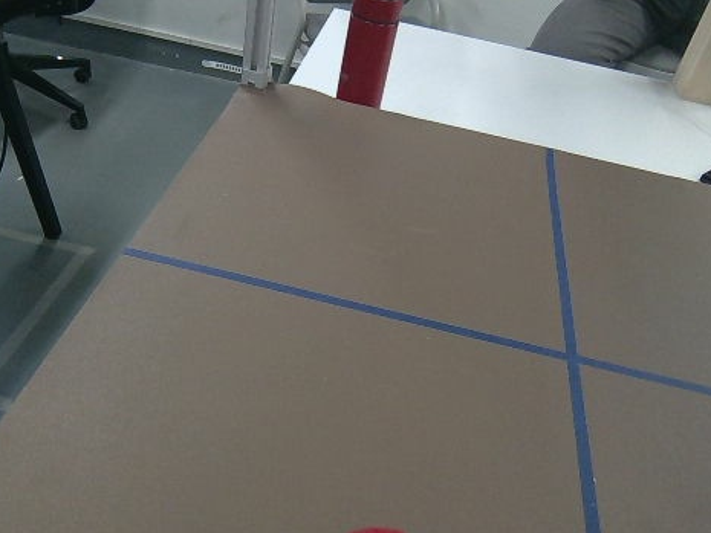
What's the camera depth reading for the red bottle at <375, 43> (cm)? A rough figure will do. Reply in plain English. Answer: Around 93 centimeters.
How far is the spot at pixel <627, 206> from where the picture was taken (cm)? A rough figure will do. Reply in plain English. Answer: Close to 83 centimeters.
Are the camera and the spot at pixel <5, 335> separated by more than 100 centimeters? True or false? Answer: true
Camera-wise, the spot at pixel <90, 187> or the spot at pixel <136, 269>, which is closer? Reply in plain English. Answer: The spot at pixel <136, 269>, by the look of it.
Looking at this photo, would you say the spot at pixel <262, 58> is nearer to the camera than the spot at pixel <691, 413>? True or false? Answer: false
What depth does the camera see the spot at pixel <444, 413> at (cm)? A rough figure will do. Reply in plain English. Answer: 53 centimeters or so.
